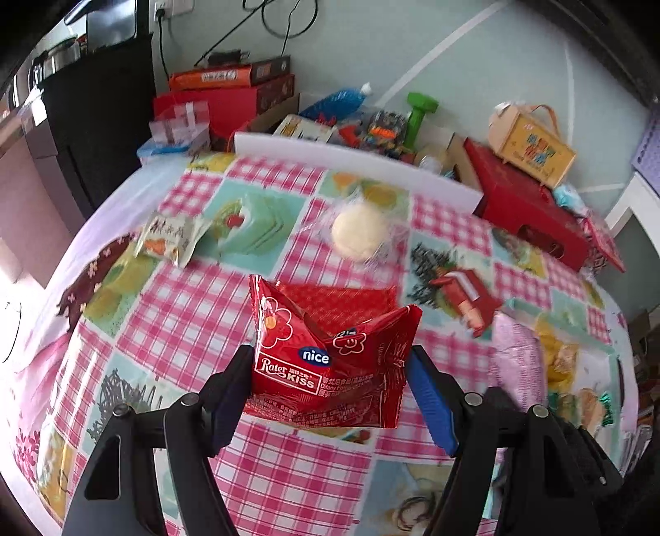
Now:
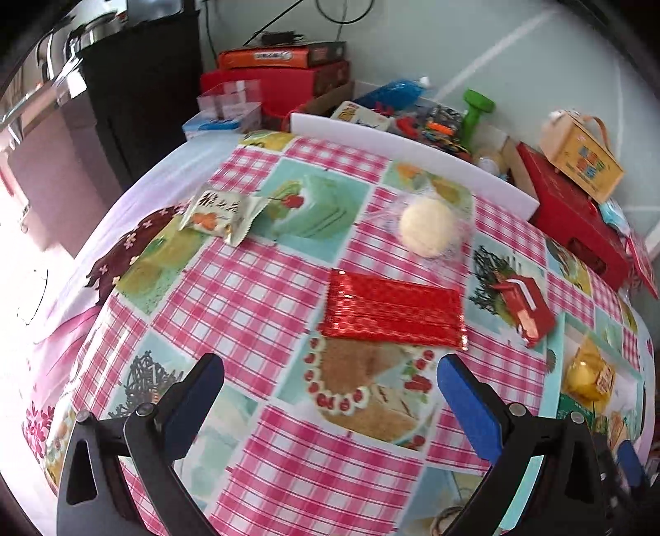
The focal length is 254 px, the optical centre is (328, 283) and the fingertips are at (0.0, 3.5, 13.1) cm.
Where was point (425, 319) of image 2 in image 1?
[359, 320]
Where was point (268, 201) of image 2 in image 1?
[210, 222]
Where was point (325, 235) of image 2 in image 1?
[263, 250]
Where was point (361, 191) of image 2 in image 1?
[297, 204]
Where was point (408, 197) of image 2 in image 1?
[339, 205]
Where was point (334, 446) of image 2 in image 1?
[283, 444]
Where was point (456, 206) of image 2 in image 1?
[390, 209]
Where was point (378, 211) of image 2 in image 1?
[313, 222]
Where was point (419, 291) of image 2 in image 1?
[352, 294]
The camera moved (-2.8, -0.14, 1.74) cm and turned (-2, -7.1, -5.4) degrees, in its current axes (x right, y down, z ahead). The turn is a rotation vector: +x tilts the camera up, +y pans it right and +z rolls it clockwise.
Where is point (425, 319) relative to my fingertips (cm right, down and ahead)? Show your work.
In image 1: (359, 320)
Lens distortion: too large to triangulate
Estimated depth ≈ 19.1 cm
Right of the camera ≈ 7.7 cm
Down from the camera ≈ 2.8 cm
From the fingertips = (right, down, depth) - fingertips = (7.7, 2.8, 19.1) - (0.0, 3.5, 13.1) = (7.7, -0.7, 6.0) cm
Is that point where the fingertips would close? no
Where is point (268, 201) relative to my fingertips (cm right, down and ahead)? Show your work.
In image 1: (210, 222)
Lens distortion: too large to triangulate
Estimated depth ≈ 23.9 cm
Right of the camera ≈ -6.0 cm
Down from the camera ≈ -8.2 cm
From the fingertips = (right, down, depth) - fingertips = (-6.0, -8.2, 23.9) - (0.0, 3.5, 13.1) = (-6.0, -11.7, 10.8) cm
Is that point where the fingertips would close? no
